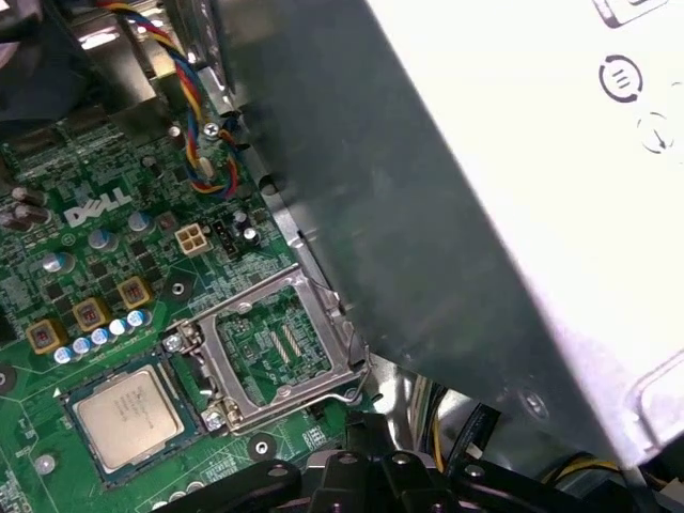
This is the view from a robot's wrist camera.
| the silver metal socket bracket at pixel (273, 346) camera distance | 18.2 cm |
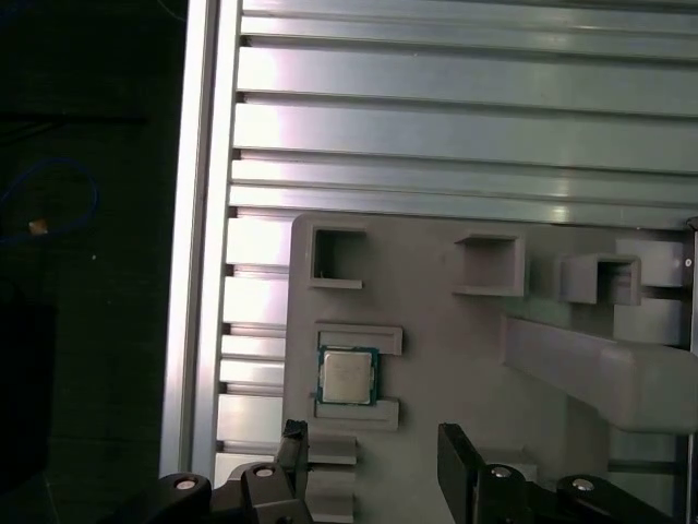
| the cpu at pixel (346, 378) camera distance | 27.3 cm |
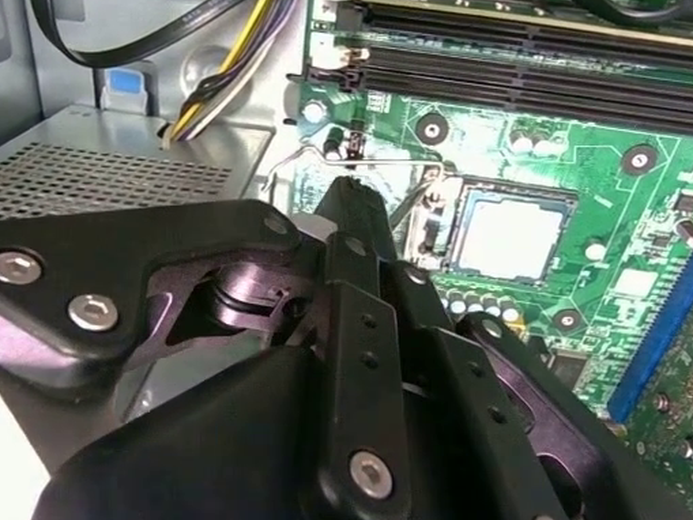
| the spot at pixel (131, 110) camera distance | 21.0 cm |
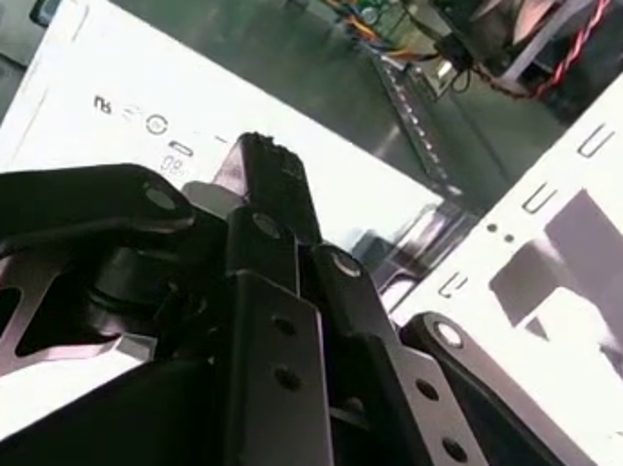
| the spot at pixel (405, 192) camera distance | 23.5 cm |
